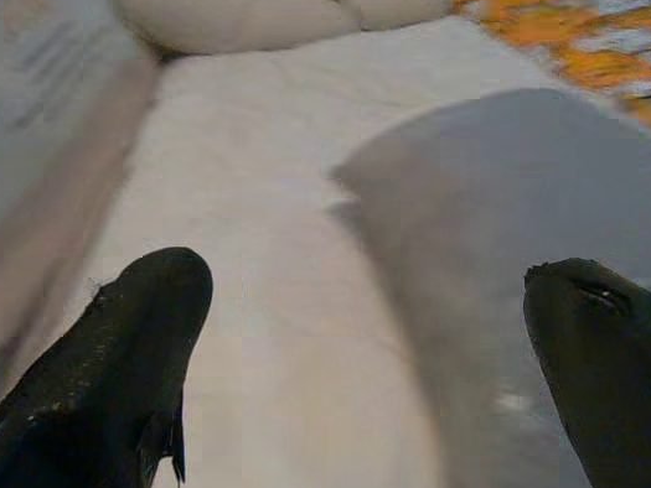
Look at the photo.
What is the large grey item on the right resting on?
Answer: It is resting on a pale, cream-coloured soft surface.
How distant is the pillow located at [520, 212] from the spot at pixel [473, 78]? Roughly is fine.
Answer: roughly 612mm
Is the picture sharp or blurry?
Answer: The picture is rather blurry, with soft edges and little fine detail in the background.
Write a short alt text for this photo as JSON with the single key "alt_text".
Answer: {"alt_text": "Two black gripper fingers over a pale soft surface with a grey pillow-like item on the right and an orange patterned area in the top right corner."}
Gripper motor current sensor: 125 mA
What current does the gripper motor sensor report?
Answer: The gripper motor sensor reports 125 mA.
